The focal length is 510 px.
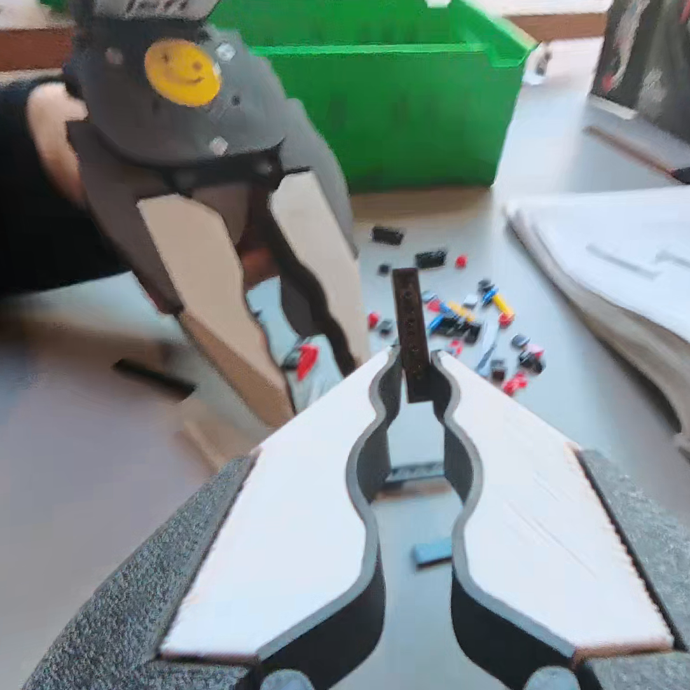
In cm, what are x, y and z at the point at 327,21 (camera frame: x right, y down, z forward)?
(-0.9, -30.1, 53.8)

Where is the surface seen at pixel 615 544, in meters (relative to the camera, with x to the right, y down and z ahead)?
(0.041, 0.030, 0.069)

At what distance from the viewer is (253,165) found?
0.730ft

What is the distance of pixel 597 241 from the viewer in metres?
0.352

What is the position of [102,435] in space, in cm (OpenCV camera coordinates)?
(-11.2, 4.5, 25.9)

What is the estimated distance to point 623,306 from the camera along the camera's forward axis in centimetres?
26.1

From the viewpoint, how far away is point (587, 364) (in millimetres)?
274

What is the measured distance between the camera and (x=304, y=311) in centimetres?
24.3

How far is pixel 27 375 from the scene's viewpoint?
0.296 m

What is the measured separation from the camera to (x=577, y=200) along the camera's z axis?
413 mm

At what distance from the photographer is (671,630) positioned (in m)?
0.056

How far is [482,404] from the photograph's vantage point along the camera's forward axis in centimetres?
10.6
